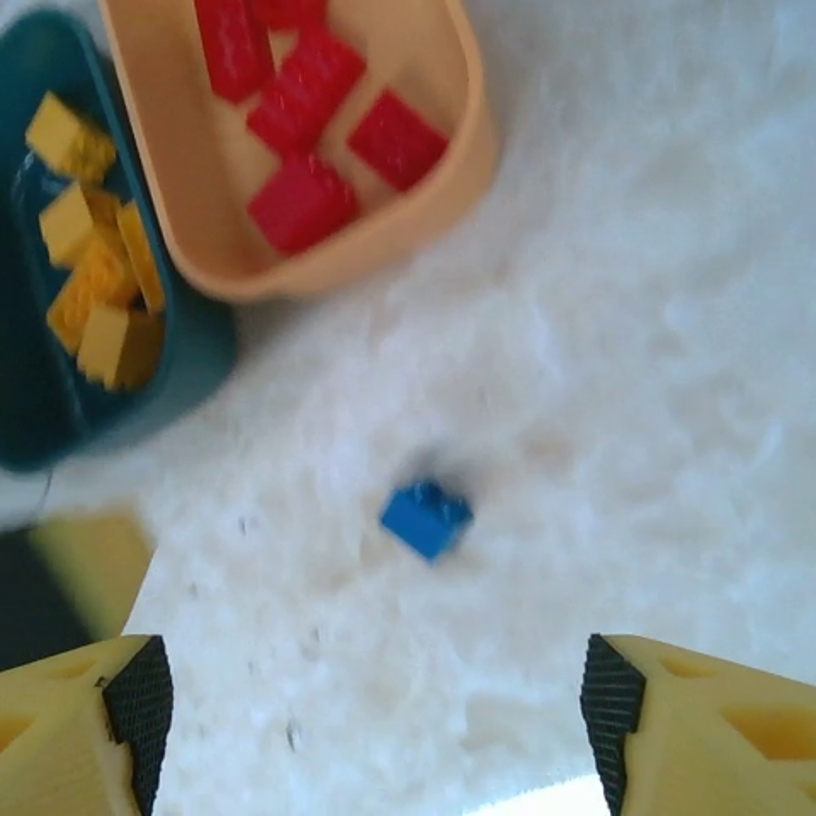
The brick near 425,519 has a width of 4 cm.
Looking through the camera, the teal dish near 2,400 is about 40 cm away.
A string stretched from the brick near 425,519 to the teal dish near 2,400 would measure 27 cm.
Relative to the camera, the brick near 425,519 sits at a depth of 29 cm.
